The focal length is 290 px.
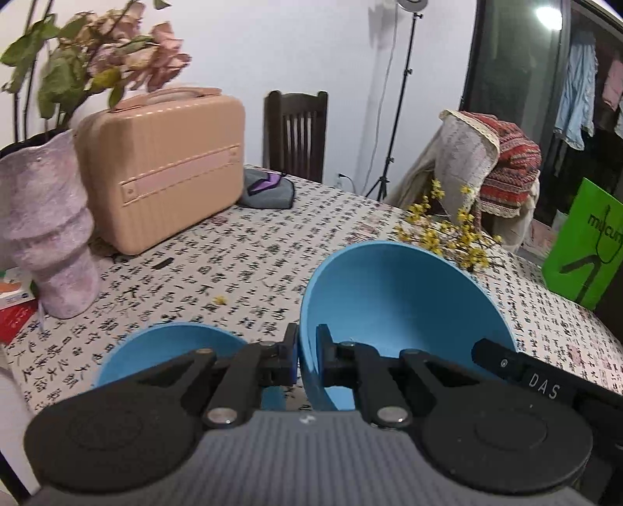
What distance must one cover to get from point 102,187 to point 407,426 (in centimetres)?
45.1

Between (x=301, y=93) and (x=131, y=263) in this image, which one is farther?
(x=301, y=93)

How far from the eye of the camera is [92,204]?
14.16 inches

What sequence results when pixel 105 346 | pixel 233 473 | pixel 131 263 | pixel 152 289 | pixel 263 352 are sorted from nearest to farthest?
1. pixel 233 473
2. pixel 263 352
3. pixel 105 346
4. pixel 152 289
5. pixel 131 263

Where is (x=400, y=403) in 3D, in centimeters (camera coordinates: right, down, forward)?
(2.3, 3.6, 6.4)

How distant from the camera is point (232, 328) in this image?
35.7 cm

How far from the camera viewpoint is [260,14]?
24.33 inches

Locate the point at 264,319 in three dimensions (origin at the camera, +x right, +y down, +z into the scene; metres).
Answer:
(-0.058, 0.079, 0.378)

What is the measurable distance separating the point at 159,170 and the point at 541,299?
2.586 feet

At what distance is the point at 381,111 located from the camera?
1596mm

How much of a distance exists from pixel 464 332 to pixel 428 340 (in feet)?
0.097

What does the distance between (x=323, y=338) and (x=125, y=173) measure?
38.5 cm

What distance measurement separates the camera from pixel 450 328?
19.9 cm

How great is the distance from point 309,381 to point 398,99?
1.802 m

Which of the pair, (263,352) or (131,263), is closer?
(263,352)

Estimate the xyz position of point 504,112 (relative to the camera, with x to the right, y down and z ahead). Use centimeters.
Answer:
(133.5, -100.3, 147.1)

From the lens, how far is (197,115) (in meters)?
0.419

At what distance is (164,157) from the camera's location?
397 mm

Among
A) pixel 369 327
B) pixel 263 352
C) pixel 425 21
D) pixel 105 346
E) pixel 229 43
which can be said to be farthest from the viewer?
pixel 425 21

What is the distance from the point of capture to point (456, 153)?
3.142 ft

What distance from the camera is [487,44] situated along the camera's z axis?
1253mm

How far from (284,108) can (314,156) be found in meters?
0.353

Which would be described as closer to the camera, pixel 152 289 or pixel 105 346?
pixel 105 346
